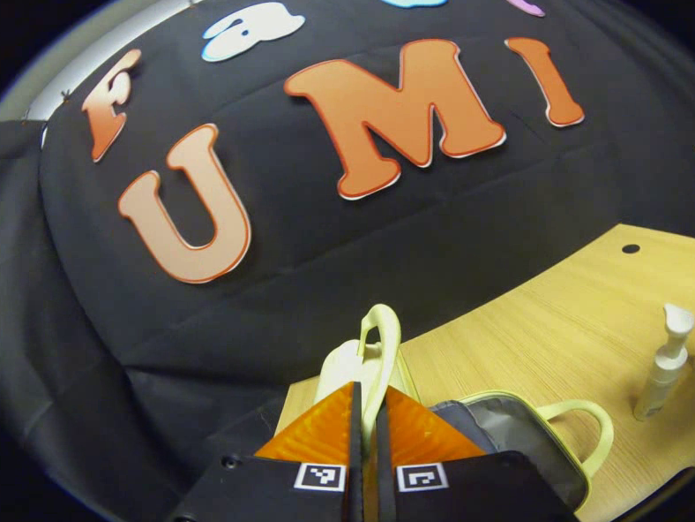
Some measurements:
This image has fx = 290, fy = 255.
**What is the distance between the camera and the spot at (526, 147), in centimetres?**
48cm

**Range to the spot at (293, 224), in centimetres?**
54cm

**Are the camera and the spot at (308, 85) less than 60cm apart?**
yes

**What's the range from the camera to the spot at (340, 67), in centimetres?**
43cm

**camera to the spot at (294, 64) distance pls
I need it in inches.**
17in

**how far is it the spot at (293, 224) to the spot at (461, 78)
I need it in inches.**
20in

